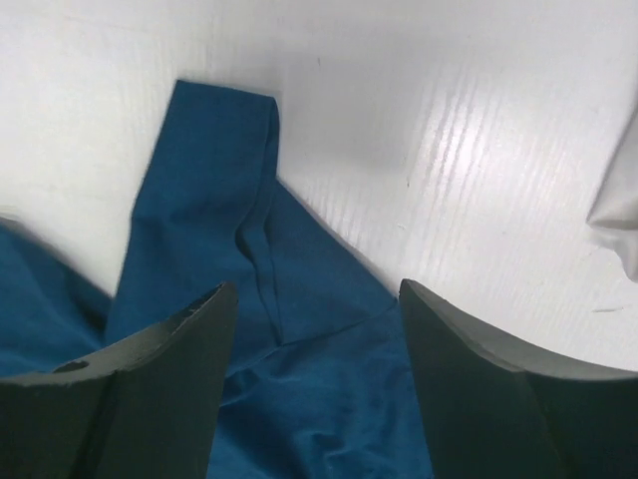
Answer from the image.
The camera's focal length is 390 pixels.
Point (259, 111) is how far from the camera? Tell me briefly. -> That's 181 millimeters.
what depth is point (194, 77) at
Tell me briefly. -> The depth is 177 millimeters.
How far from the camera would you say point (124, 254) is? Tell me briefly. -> Looks like 223 millimeters.
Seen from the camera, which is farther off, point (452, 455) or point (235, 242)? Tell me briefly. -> It would be point (235, 242).
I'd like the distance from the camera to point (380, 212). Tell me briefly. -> Close to 198 millimeters.
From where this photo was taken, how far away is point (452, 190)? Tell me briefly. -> Maybe 189 millimeters.
